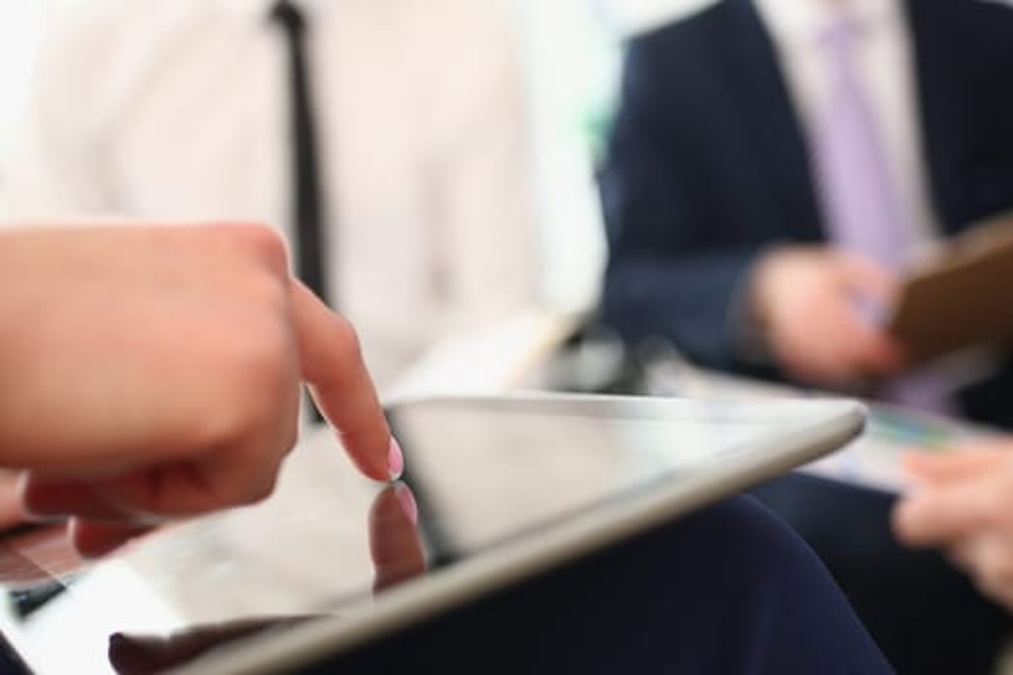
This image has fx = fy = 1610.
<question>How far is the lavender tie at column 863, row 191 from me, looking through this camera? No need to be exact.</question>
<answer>149cm</answer>
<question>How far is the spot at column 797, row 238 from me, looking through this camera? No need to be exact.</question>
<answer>154cm</answer>
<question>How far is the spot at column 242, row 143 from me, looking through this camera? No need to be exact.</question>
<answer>155cm</answer>
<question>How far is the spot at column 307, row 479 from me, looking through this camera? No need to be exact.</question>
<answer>86cm</answer>
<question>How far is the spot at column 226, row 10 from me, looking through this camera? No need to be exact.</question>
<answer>158cm</answer>
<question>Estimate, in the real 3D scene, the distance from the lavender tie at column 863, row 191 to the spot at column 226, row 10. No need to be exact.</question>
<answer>64cm</answer>
